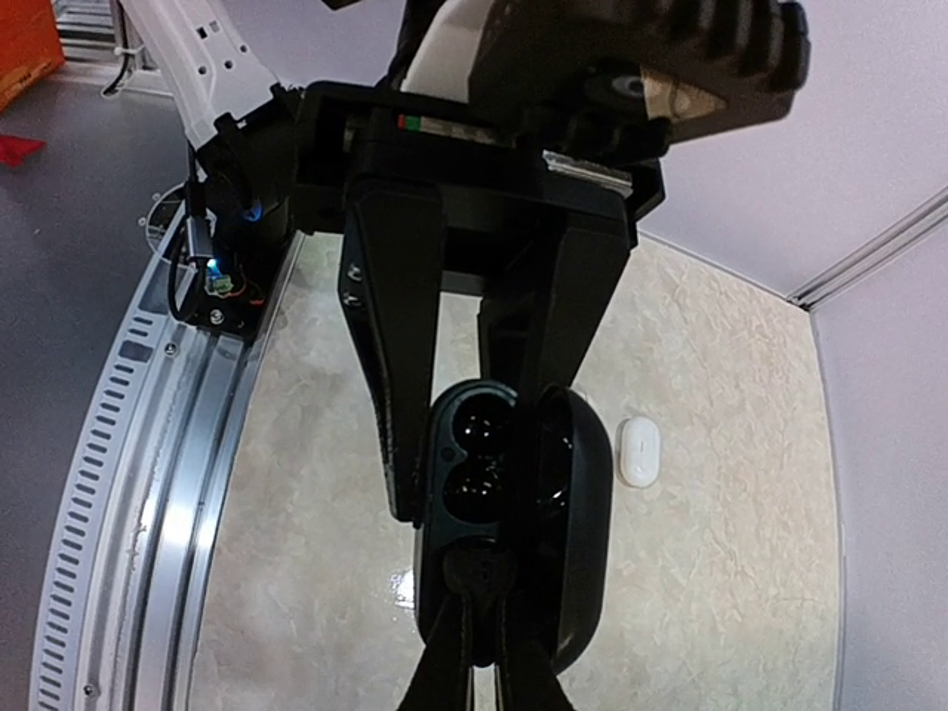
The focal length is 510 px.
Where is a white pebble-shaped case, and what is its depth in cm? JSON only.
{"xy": [640, 449], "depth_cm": 43.8}
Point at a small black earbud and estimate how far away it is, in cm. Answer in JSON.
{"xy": [477, 569], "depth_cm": 9.6}
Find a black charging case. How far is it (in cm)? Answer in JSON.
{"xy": [511, 491], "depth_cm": 10.9}
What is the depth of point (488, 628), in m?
0.09
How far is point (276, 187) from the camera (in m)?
0.31
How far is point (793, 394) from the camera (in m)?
0.58
